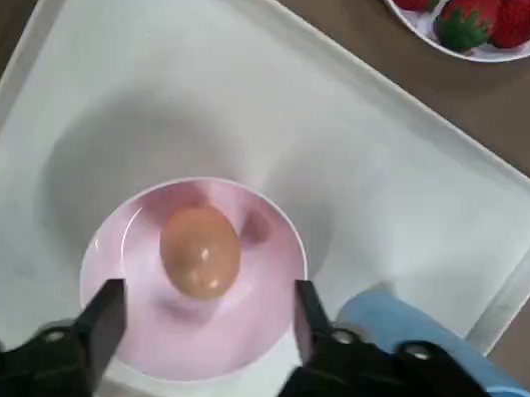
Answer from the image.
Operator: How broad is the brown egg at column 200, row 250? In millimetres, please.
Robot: 44 millimetres
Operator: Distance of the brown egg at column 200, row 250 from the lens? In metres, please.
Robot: 0.197 metres
